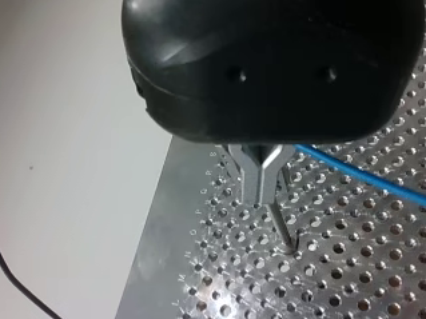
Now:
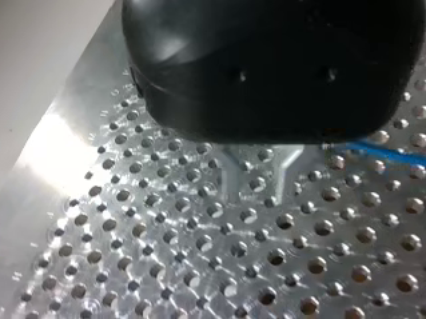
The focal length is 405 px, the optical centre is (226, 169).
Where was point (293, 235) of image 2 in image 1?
out of view
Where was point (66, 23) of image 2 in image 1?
[71, 58]
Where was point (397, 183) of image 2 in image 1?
out of view
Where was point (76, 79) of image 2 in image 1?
[156, 219]
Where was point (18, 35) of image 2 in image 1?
[25, 73]
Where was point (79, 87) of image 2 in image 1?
[160, 227]
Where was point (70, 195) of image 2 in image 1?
out of view
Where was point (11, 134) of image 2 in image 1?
[32, 175]
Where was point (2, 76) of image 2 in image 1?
[15, 117]
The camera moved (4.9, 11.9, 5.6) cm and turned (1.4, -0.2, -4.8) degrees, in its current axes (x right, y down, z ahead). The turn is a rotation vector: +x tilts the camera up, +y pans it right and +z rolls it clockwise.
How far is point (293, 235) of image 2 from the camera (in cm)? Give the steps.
In image 1: out of view, so can't triangulate
Depth by eye ≈ 21.0 cm
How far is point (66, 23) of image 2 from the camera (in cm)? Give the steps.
In image 1: (71, 58)
Lens distortion: small
With the camera's turn undone = (71, 58) rotated by (-1.4, 0.2, 4.8) degrees = (83, 56)
Disparity in y = 56 - 23 = 33 px
Pixels from centre = 56 - 169 = -113 px
Depth = (focal length · move down - pixels from centre · move ahead) / disparity = (405 · 11.9 - (-113) · 5.6) / 33 = (4819.5 - (-632.8)) / 33 = 5452.3 / 33 = 165.2 cm
